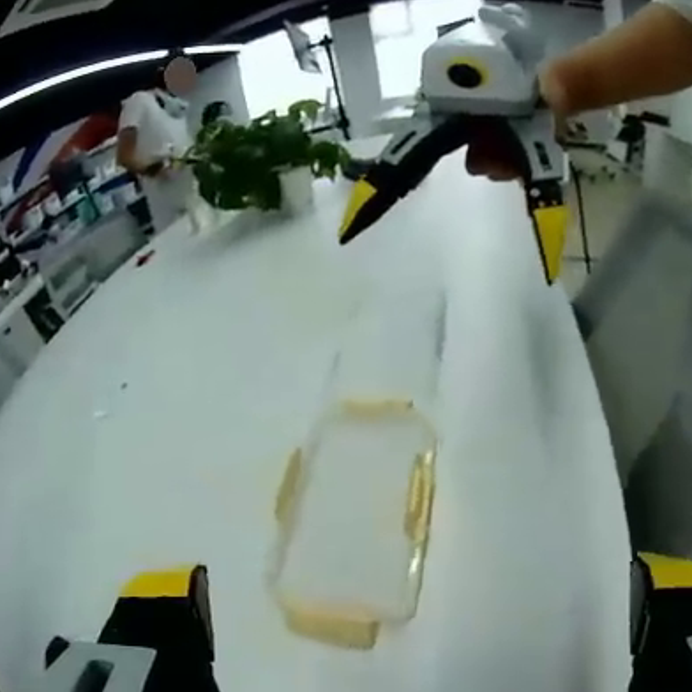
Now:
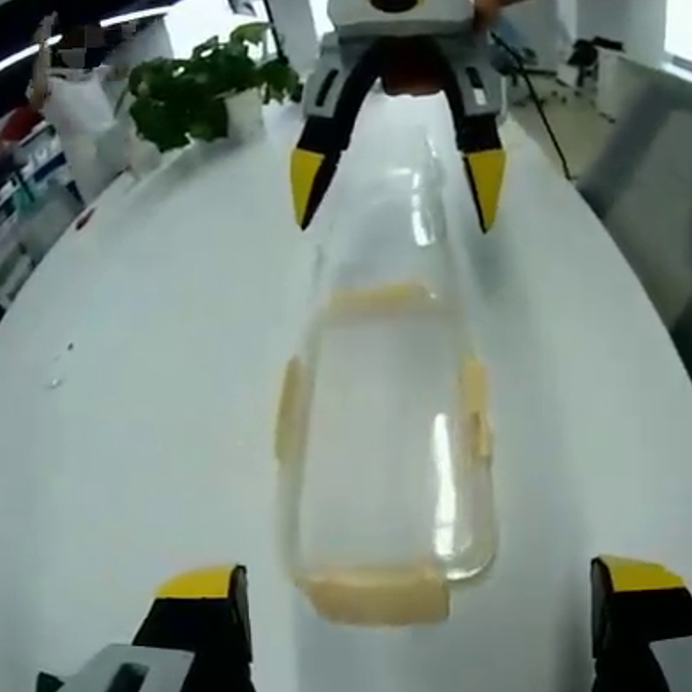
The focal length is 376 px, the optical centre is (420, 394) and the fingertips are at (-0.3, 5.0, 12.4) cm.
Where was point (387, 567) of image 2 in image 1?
[341, 606]
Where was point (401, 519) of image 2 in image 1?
[356, 575]
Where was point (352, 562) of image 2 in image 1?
[317, 599]
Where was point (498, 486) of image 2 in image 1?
[429, 563]
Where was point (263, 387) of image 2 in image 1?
[274, 458]
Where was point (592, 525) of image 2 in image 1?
[512, 601]
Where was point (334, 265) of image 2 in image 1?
[347, 369]
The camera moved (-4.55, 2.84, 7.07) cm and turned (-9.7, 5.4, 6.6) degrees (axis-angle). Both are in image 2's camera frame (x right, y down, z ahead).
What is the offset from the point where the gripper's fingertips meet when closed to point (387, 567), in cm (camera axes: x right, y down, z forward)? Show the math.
In image 1: (341, 606)
Lens distortion: too large to triangulate
Depth by eye ≈ 16.5 cm
Right of the camera ≈ -1.5 cm
Down from the camera ≈ 8.2 cm
Offset = (right, down, depth) − fingertips = (-1.5, 8.2, 16.5) − (-0.3, 5.0, 12.4) = (-1.2, 3.2, 4.1) cm
If I closed now, would that point be between the fingertips? no
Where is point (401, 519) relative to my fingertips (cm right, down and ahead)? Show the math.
In image 1: (356, 575)
Lens distortion: too large to triangulate
Depth by eye ≈ 17.8 cm
Right of the camera ≈ -0.9 cm
Down from the camera ≈ 6.2 cm
Offset = (right, down, depth) − fingertips = (-0.9, 6.2, 17.8) − (-0.3, 5.0, 12.4) = (-0.6, 1.2, 5.4) cm
If I closed now, would that point be between the fingertips? no
